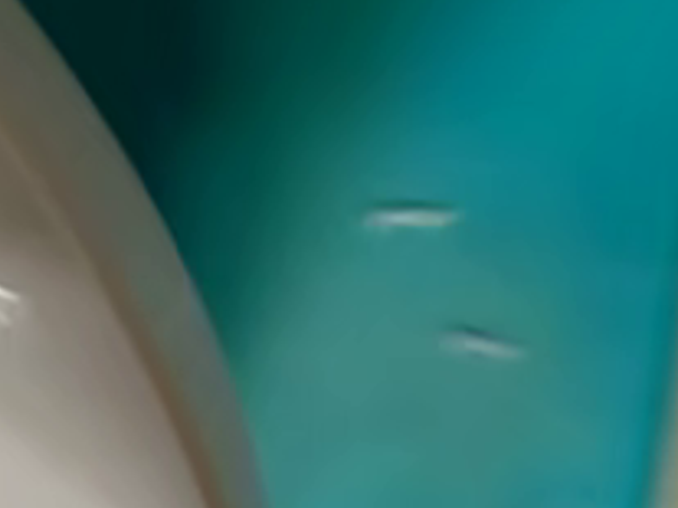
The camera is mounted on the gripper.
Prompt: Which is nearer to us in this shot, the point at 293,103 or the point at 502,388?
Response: the point at 293,103

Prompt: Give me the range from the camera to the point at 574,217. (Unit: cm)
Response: 13.7 cm

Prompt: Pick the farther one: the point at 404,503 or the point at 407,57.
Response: the point at 404,503

